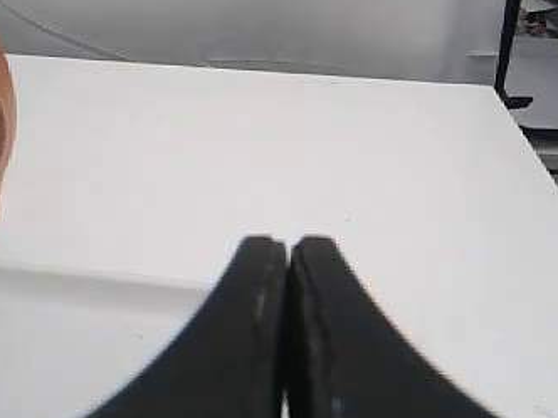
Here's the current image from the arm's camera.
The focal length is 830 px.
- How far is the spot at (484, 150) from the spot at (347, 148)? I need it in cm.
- Approximately 11.0 centimetres.
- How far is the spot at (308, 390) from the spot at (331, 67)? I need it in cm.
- Approximately 74.5 centimetres.
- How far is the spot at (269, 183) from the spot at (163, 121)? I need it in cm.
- Approximately 11.6 centimetres.
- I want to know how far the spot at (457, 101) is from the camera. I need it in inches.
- Approximately 28.0 inches.
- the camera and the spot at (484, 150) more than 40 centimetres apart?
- Yes.
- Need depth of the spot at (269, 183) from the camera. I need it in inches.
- Approximately 22.1 inches.
